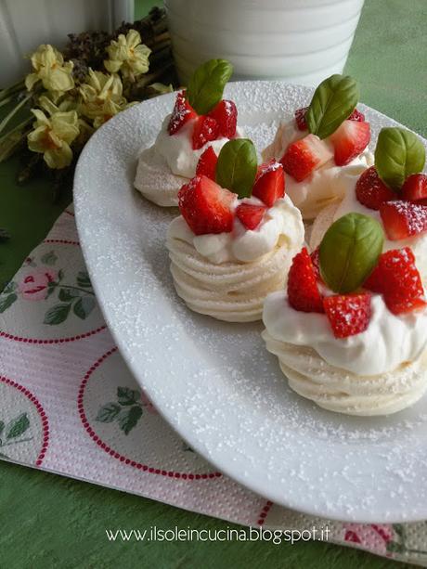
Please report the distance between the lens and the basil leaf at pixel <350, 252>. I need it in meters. 0.406 m.
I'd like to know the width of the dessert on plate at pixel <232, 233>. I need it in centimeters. 6.0 cm.
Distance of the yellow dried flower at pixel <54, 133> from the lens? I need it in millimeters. 542 mm.
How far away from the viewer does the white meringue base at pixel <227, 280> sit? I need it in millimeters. 466 mm.
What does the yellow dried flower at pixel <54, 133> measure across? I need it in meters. 0.037 m.
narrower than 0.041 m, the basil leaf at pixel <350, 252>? Yep.
